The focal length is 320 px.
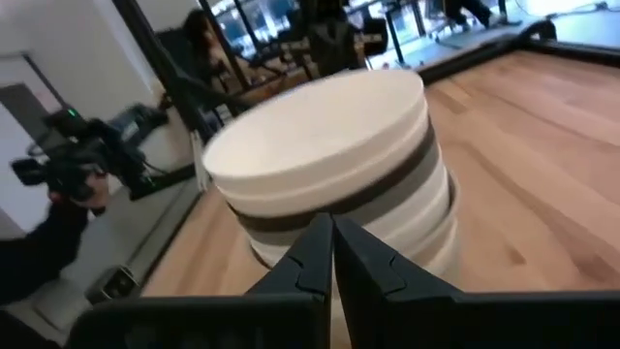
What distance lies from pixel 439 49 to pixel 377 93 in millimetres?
4046

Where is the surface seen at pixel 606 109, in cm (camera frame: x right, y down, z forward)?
(35.7, -7.6, 37.2)

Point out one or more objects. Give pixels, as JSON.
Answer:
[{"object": "bowls", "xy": [329, 145]}]

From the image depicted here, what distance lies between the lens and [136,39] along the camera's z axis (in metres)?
0.670

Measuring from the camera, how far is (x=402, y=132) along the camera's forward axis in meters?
0.168

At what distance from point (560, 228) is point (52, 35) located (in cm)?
448.8

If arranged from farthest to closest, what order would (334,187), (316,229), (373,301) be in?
(334,187) > (316,229) > (373,301)

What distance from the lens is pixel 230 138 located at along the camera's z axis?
0.239 m

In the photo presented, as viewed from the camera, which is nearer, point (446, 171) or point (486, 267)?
point (446, 171)

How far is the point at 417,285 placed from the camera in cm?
6.2

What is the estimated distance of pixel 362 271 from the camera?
7.3 cm

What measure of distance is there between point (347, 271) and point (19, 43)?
4679 mm

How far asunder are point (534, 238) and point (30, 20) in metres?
4.592

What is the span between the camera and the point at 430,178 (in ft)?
0.617

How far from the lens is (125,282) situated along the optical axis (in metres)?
0.424

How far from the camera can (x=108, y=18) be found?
3.338 m

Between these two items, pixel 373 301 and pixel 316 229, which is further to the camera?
pixel 316 229

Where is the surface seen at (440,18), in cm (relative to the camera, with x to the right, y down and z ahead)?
(170.8, -198.8, 402.8)
